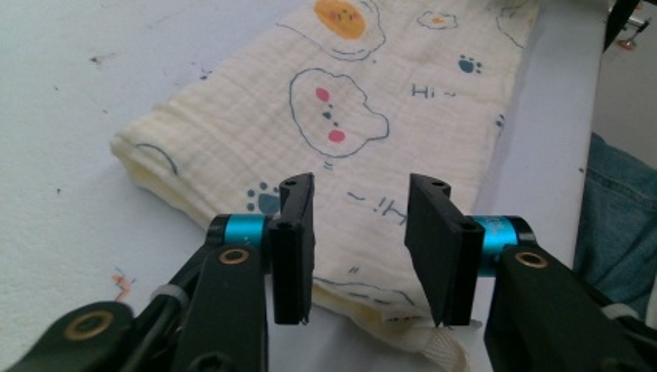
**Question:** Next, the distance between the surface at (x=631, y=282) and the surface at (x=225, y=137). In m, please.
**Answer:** Around 0.299 m.

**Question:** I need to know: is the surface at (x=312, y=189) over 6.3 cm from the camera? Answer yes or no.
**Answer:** Yes.

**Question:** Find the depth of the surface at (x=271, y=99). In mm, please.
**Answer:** Around 171 mm.

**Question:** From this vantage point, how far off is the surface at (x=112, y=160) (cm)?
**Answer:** Around 15.0 cm.

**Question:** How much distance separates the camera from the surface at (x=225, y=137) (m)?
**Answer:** Around 0.153 m.

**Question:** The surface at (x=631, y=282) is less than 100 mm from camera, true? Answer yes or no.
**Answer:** No.

